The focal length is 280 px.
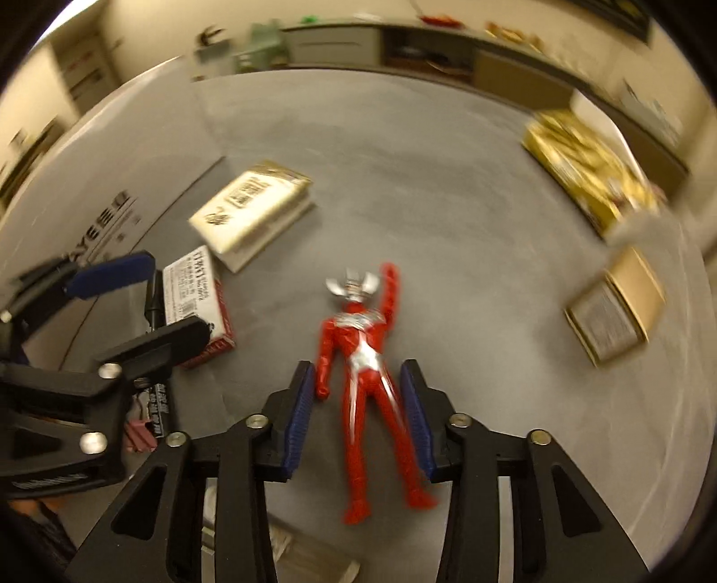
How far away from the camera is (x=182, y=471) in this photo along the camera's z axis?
0.169 feet

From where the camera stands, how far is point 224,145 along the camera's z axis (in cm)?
24.6

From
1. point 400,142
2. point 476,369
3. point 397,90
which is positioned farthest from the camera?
point 397,90

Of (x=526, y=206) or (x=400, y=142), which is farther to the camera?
(x=400, y=142)

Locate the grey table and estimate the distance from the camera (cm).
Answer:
(448, 202), 17.7 cm

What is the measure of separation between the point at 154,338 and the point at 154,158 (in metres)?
0.178

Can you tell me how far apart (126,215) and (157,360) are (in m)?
0.171

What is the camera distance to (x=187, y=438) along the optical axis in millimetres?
64

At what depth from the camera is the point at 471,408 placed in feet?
0.382

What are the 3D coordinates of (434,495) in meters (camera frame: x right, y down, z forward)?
(0.037, 0.090, 0.099)

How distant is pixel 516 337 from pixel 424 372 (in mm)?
55

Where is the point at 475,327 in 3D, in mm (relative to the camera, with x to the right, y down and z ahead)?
(63, 16, 135)

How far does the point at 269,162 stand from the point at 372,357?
0.495ft

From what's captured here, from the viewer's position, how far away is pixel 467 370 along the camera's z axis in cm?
12.5

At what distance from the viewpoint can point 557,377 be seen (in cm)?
11.7

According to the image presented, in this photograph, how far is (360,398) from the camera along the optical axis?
0.370ft

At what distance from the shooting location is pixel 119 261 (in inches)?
4.43

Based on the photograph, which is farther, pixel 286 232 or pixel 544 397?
pixel 286 232
